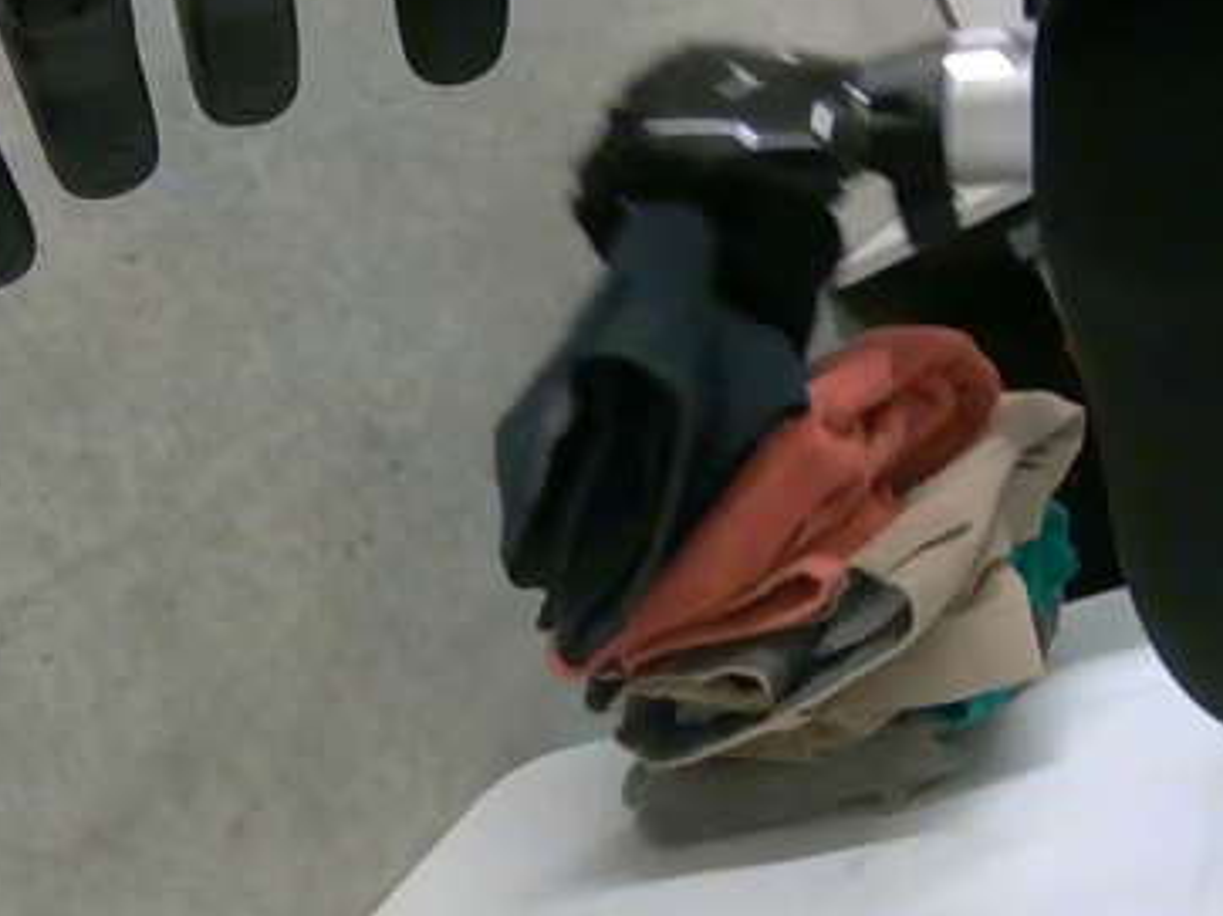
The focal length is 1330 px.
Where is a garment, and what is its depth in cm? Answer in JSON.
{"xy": [903, 397], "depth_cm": 62.9}
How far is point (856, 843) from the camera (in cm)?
63.0
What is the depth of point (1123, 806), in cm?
54.2
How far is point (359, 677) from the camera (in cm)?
95.6
